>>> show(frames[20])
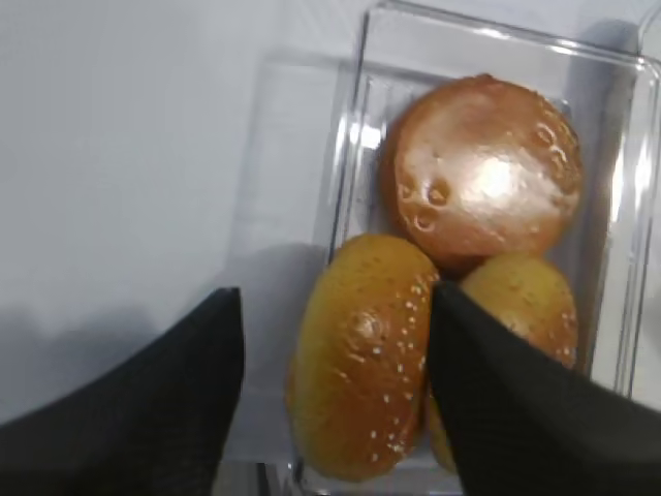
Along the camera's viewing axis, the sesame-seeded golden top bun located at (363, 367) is 158 millimetres out.
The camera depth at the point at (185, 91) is 221 millimetres.
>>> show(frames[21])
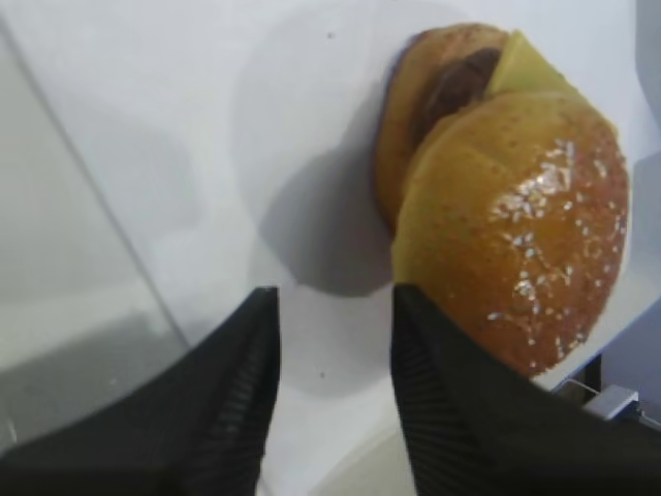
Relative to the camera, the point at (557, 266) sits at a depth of 134 millimetres.
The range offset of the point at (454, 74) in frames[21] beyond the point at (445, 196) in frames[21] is 28 millimetres.
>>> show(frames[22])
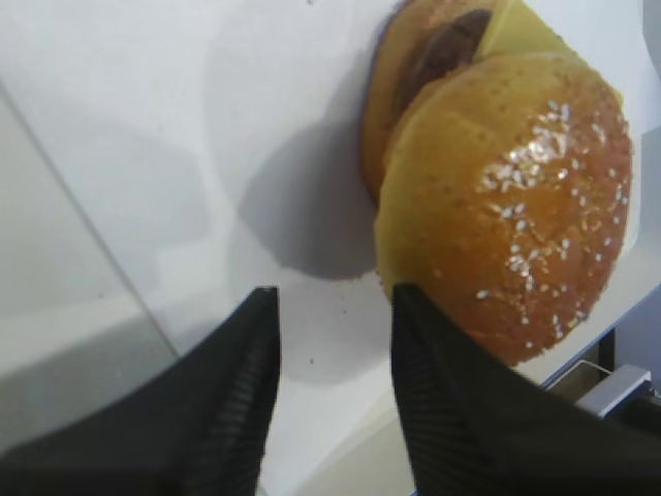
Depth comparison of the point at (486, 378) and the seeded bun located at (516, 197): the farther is the seeded bun located at (516, 197).
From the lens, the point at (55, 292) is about 119 millimetres away.
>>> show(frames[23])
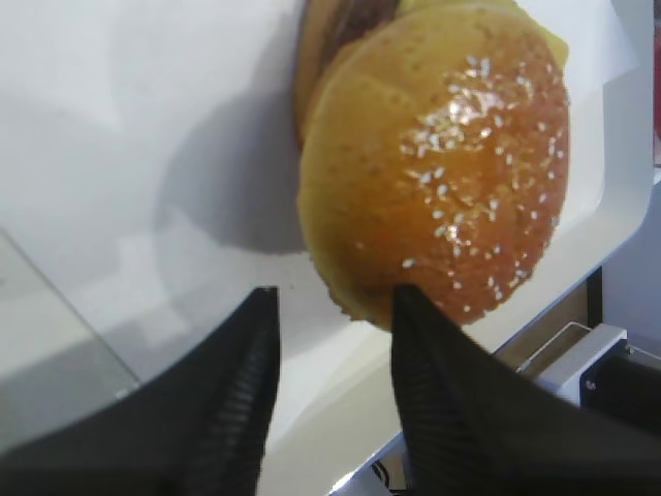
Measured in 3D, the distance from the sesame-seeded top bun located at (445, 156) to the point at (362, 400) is 120 millimetres.
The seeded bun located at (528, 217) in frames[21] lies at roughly 126 millimetres from the camera.
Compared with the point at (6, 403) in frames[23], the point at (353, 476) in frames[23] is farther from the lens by 51 millimetres.
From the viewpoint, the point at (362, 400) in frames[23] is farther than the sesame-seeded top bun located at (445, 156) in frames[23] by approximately 86 millimetres.
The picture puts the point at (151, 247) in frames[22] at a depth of 131 millimetres.
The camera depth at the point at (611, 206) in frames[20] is 238 millimetres.
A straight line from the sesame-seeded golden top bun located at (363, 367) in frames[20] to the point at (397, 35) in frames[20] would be 157 millimetres long.
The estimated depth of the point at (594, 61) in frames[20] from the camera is 258 millimetres.
